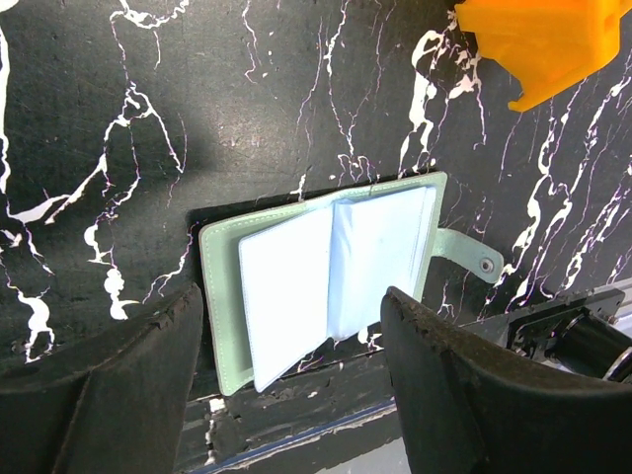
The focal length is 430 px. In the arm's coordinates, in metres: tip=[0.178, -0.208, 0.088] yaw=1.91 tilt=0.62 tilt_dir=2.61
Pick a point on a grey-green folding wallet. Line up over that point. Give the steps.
Grey-green folding wallet: pixel (450, 246)
Where the gripper would land: (225, 221)
Gap right in the picture ≈ 0.155 m
Gap up in the picture ≈ -0.053 m
Picture right, in the arm's axes = (cos(yaw), sin(yaw)) = (cos(1.91), sin(1.91)) = (-0.333, 0.943)
Picture up, in the arm's axes = (-sin(yaw), cos(yaw)) = (-0.943, -0.333)
Move = gap right · picture right + gap up · picture up = 0.155 · (-0.333, 0.943) + (-0.053) · (-0.943, -0.333) = (-0.002, 0.164) m
Target = tip + move = (0.178, -0.208) + (-0.002, 0.164) = (0.176, -0.044) m
Distance to move = √((-0.002)² + 0.164²) = 0.164 m
Lined up before moving (within 0.02 m)? 0.164 ≥ 0.02, so no
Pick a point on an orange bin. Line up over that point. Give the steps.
Orange bin: pixel (552, 39)
Where the gripper would land: (225, 221)
Gap right in the picture ≈ 0.135 m
Gap up in the picture ≈ 0.078 m
Picture right, in the arm's axes = (cos(yaw), sin(yaw)) = (cos(1.91), sin(1.91)) = (-0.333, 0.943)
Picture up, in the arm's axes = (-sin(yaw), cos(yaw)) = (-0.943, -0.333)
Move = gap right · picture right + gap up · picture up = 0.135 · (-0.333, 0.943) + 0.078 · (-0.943, -0.333) = (-0.119, 0.101) m
Target = tip + move = (0.178, -0.208) + (-0.119, 0.101) = (0.059, -0.107) m
Distance to move = √((-0.119)² + 0.101²) = 0.156 m
Lined up before moving (within 0.02 m)? 0.156 ≥ 0.02, so no
